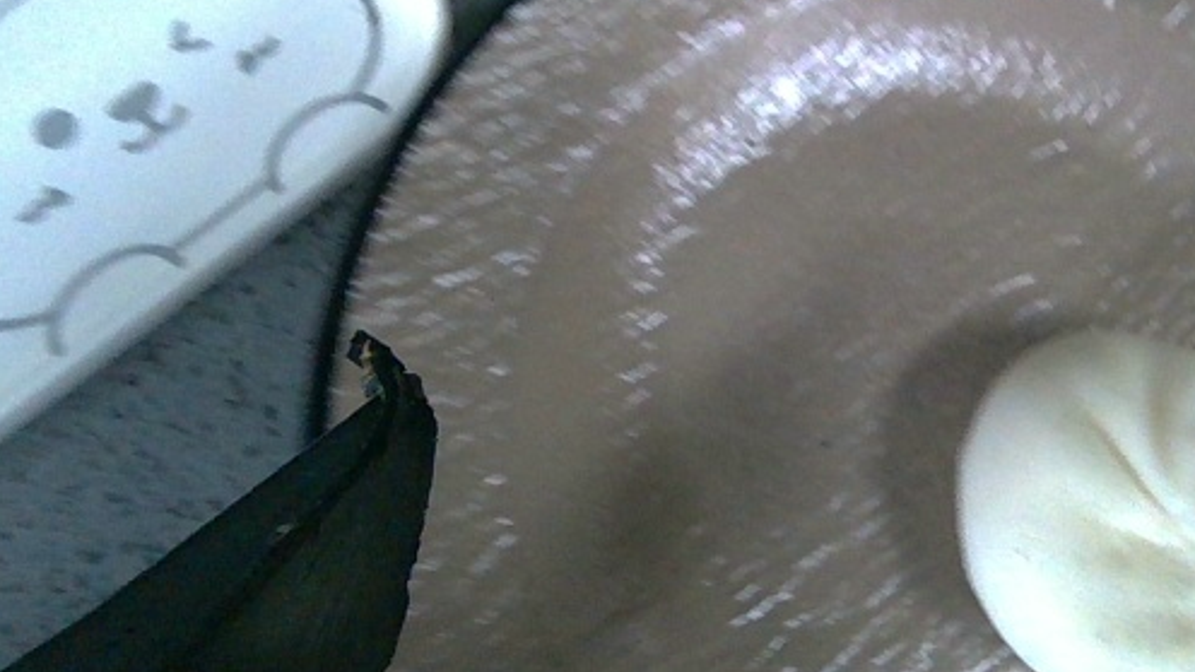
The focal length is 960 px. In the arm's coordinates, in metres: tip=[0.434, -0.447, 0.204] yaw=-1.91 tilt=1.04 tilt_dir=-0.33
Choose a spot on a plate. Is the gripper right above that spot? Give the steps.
Plate: pixel (870, 116)
Spot straight below the gripper: (790, 550)
Error right in the image ≈ 0.017 m
Error up in the image ≈ 0.081 m
Image right, in the arm's axes = (cos(yaw), sin(yaw)) = (cos(-1.91), sin(-1.91)) = (-0.333, -0.943)
Image up, in the arm's axes = (-sin(yaw), cos(yaw)) = (0.943, -0.333)
Move = error right × image right + error up × image up = 0.017 × (-0.333, -0.943) + 0.081 × (0.943, -0.333) = (0.071, -0.043) m
Target = tip + move = (0.434, -0.447) + (0.071, -0.043) = (0.505, -0.490) m
Distance to move = √(0.071² + (-0.043)²) = 0.083 m
Lined up (within 0.02 m)? 0.083 ≥ 0.02, so no
